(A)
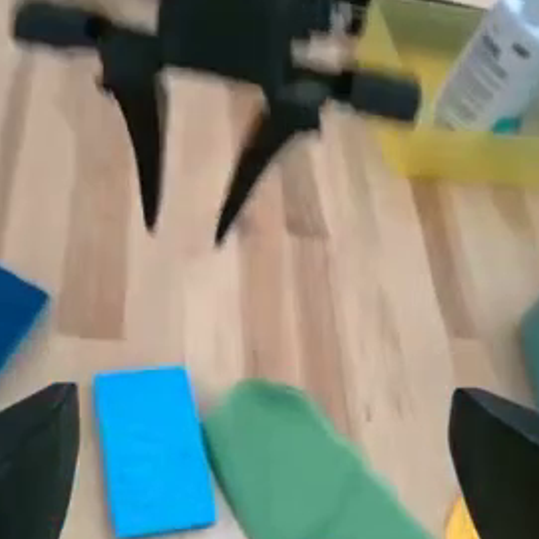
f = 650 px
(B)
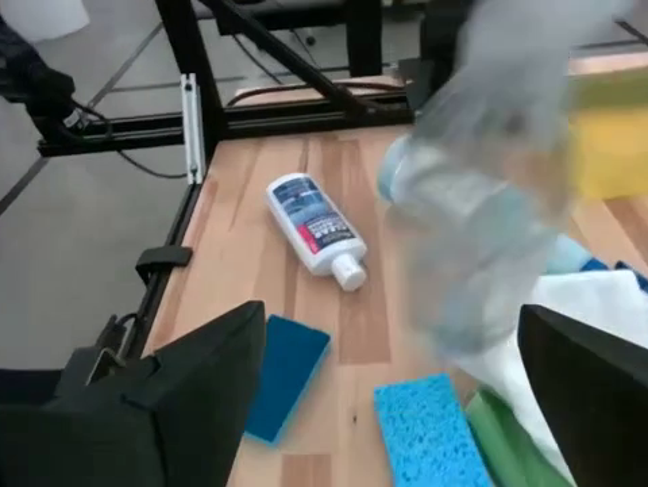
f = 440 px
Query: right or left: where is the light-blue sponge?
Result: right
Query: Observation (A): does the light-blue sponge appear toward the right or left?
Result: left
